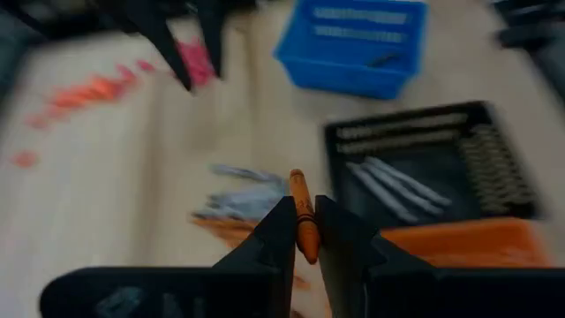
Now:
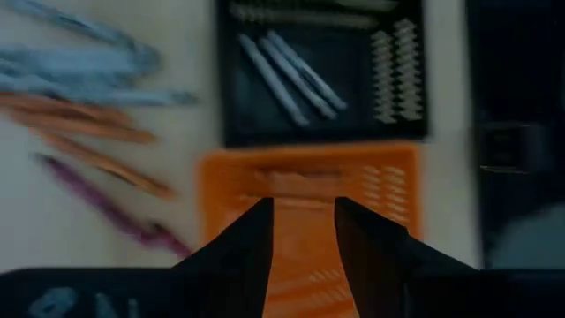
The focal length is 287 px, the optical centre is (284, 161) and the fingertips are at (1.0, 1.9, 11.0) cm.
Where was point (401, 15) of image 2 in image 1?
[473, 123]
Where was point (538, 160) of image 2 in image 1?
out of view
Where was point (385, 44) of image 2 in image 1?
[470, 147]
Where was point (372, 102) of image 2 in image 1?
[475, 195]
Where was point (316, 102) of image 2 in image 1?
[416, 201]
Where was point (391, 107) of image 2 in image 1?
[497, 197]
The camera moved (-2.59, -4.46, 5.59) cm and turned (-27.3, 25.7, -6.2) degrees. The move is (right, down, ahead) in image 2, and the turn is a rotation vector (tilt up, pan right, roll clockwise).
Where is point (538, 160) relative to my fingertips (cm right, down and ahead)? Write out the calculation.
Match in image 1: out of view, so can't triangulate
Depth ≈ 24.9 cm
Right of the camera ≈ 22.3 cm
Down from the camera ≈ -0.1 cm
Offset = (right, down, depth) - fingertips = (22.3, -0.1, 24.9) - (1.0, 1.9, 11.0) = (21.3, -2.0, 13.9) cm
Between the fingers? no
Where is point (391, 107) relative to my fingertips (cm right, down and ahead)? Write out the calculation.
Match in image 1: (497, 197)
Lens distortion: small
Corrected for the turn = (497, 197) rotated by (27.3, -25.7, 6.2) degrees = (345, 74)
Shift in x = 345 - 391 = -46 px
Pixels from centre = 345 - 284 = 61 px
Depth = (focal length * move right - pixels from centre * move ahead) / shift = (287 * (-2.59) - 61 * 5.59) / (-46) = (-743.33 - 340.99) / (-46) = -1084.32 / (-46) = 23.6 cm
Right of the camera = (x - centre x) * depth / focal length = (391 - 284) * 23.6 / 287 = 8.8 cm
Down from the camera = (y - centre y) * depth / focal length = (107 - 161) * 23.6 / 287 = -4.4 cm
Offset = (right, down, depth) - fingertips = (8.8, -4.4, 23.6) - (1.0, 1.9, 11.0) = (7.8, -6.3, 12.6) cm
Between the fingers? no
